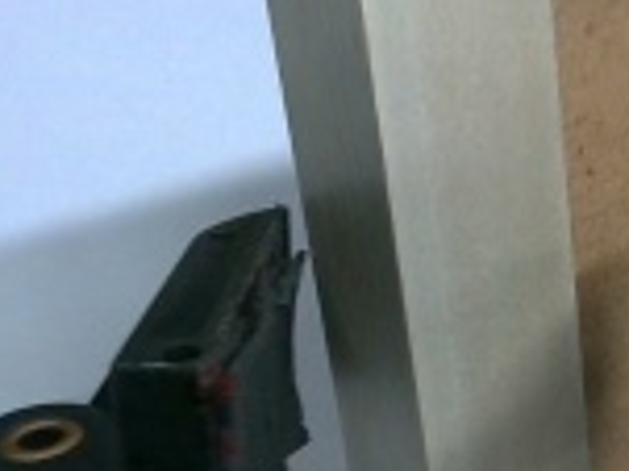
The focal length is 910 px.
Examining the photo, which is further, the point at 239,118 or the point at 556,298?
the point at 239,118

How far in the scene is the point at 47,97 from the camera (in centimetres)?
26.8

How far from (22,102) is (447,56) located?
208 mm

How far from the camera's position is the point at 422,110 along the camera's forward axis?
0.263 feet

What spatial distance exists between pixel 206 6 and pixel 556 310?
0.242m

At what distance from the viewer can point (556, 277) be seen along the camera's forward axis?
90 mm

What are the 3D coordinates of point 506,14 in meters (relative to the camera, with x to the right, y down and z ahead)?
(0.018, -0.020, 0.083)

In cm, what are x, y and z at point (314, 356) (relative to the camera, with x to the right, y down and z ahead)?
(0.1, 3.2, 23.7)

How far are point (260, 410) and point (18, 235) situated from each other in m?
0.168

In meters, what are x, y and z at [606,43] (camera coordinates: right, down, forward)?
(0.032, -0.021, 0.098)

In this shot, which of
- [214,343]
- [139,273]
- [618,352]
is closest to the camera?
[214,343]

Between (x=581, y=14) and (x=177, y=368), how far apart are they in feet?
0.184

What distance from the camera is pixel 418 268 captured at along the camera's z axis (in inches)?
3.26

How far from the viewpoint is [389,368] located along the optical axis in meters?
0.089

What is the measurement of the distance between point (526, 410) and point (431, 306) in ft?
0.057

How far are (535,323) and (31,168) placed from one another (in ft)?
0.619

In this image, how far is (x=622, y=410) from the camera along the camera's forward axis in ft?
0.384

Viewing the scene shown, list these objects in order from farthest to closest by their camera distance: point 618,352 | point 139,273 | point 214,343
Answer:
point 139,273 → point 618,352 → point 214,343

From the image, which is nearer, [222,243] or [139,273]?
[222,243]

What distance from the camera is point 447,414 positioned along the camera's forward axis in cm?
8.7

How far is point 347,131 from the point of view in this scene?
8.5cm

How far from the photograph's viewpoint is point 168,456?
7.6 cm

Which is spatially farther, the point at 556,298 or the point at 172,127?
the point at 172,127
